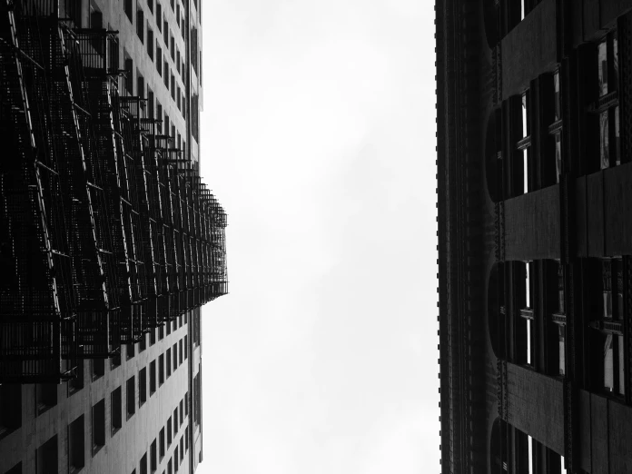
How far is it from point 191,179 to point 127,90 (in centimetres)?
1659

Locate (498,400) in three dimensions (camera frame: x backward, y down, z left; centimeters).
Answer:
(-2847, 781, -867)

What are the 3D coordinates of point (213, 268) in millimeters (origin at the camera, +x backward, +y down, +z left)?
(-55724, 2918, 9506)

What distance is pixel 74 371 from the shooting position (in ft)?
55.6

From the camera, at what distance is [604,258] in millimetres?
20275

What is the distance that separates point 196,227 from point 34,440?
2927cm

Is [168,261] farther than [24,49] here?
Yes

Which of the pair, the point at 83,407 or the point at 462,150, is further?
the point at 462,150

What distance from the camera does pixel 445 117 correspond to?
33.7 metres

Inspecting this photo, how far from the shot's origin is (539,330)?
2468 cm

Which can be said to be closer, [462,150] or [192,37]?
[462,150]

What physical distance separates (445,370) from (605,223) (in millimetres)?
16421

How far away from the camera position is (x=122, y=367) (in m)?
29.9

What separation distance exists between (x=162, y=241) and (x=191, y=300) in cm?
954

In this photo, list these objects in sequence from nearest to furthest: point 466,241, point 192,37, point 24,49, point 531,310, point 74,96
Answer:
point 24,49
point 74,96
point 531,310
point 466,241
point 192,37

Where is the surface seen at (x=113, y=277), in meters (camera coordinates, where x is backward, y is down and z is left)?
(-23.23, 1.57, 7.84)

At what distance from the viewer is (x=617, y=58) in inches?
728

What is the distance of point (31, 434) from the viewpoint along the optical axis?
1900 cm

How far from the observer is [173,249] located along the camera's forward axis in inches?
1424

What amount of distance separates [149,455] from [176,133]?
25.1 metres

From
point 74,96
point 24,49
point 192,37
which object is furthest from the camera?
point 192,37

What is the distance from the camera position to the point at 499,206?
2815 centimetres

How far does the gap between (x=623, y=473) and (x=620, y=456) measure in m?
0.50
